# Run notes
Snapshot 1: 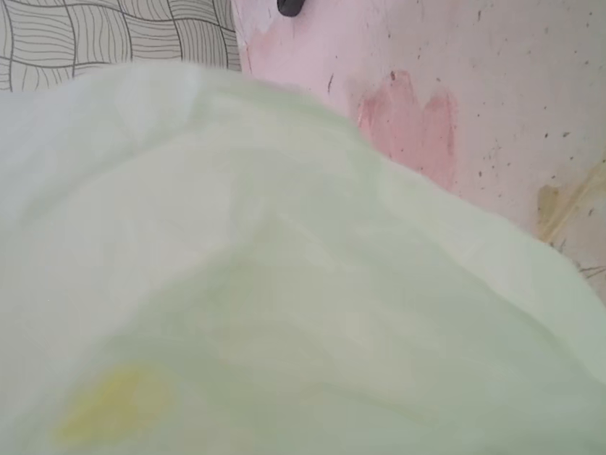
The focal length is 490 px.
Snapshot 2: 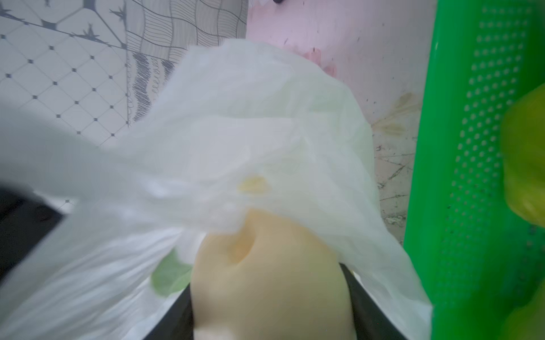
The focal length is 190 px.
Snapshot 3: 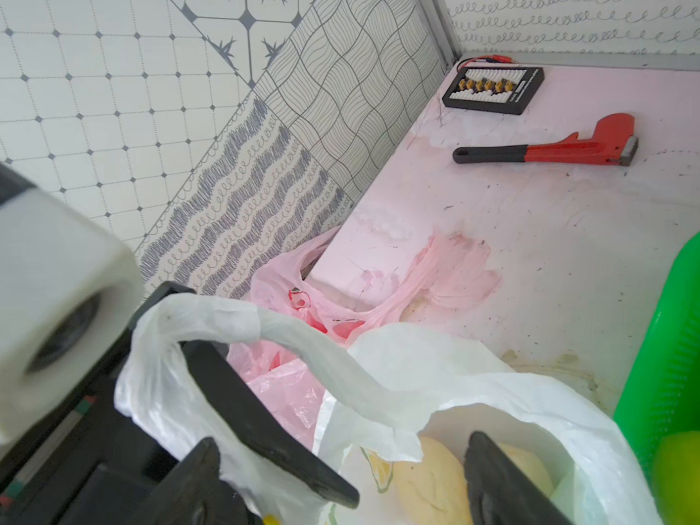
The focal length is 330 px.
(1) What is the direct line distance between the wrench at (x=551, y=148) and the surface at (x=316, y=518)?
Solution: 0.480 m
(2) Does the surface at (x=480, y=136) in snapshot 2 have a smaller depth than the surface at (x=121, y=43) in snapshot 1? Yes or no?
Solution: Yes
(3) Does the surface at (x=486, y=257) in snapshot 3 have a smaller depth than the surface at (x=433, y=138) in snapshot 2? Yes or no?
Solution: No
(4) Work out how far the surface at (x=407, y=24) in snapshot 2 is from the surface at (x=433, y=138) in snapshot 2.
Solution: 0.162 m
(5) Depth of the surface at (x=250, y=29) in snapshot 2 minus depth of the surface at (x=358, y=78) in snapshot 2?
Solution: 0.210 m
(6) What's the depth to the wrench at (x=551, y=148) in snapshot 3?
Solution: 0.445 m
